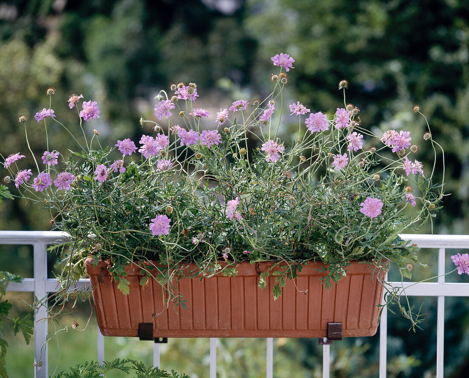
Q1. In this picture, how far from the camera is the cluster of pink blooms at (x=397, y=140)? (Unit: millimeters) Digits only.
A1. 1269

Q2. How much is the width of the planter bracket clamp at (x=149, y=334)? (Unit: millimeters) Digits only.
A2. 36

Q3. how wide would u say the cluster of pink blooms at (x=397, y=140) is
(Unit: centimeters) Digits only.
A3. 5.6

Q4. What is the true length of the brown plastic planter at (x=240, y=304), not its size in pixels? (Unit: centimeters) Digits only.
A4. 56.9

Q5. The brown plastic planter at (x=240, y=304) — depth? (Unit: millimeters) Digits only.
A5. 1324

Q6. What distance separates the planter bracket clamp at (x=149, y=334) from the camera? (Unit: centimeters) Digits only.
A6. 133.5

